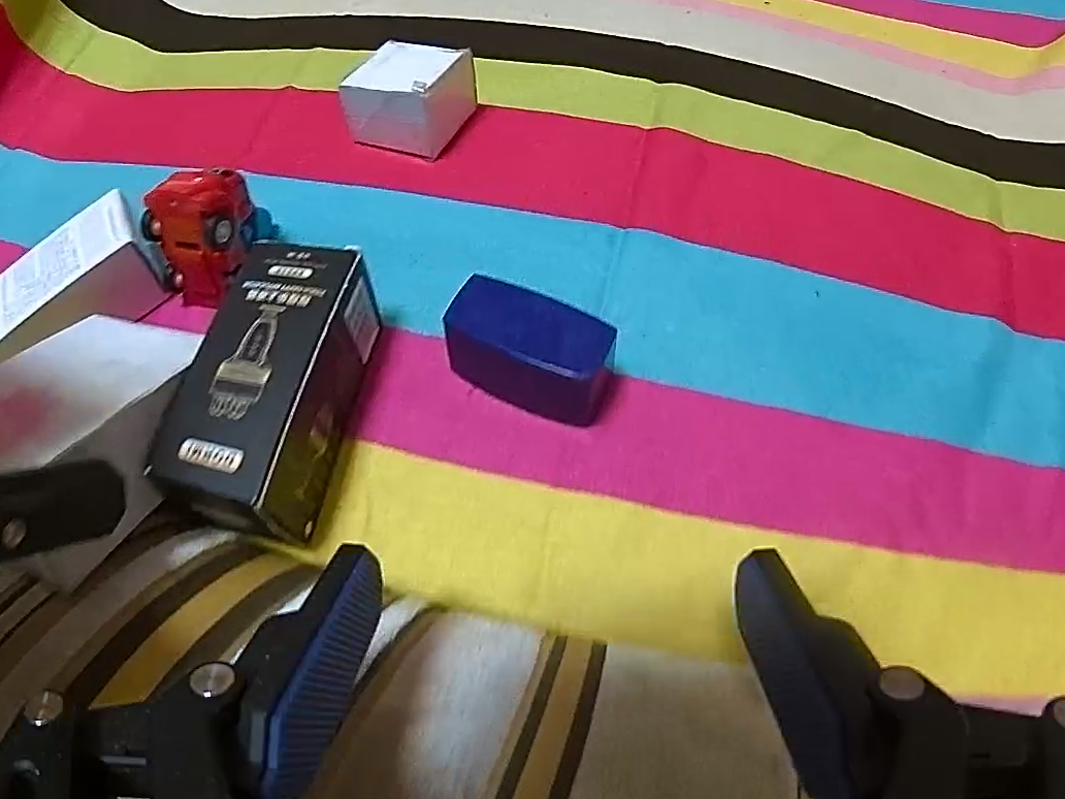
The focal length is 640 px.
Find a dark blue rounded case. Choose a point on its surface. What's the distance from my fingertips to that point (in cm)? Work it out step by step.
Where the fingertips would meet: pixel (565, 562), depth ≈ 12.9 cm
Dark blue rounded case: pixel (530, 354), depth ≈ 17.7 cm
Forward = object depth − fingertip depth = 17.7 − 12.9 = 4.8 cm
Right of the fingertips ≈ -0.9 cm
Down from the fingertips ≈ -4.6 cm
Straight-line distance = √(forward² + right² + down²) = √(4.8² + (-0.9)² + (-4.6)²) = 6.7 cm
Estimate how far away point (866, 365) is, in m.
0.209
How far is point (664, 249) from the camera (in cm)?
23.3
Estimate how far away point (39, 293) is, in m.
0.177
